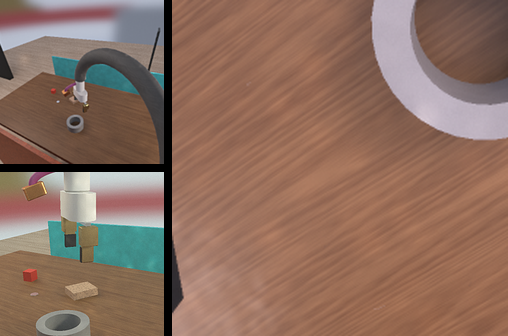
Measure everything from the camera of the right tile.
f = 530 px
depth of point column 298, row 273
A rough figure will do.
Close to 37 centimeters.

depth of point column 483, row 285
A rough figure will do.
Close to 35 centimeters.

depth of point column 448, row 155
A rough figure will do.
Close to 32 centimeters.

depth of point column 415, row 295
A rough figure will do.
Close to 36 centimeters.

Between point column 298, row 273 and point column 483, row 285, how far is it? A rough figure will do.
Roughly 12 centimeters.

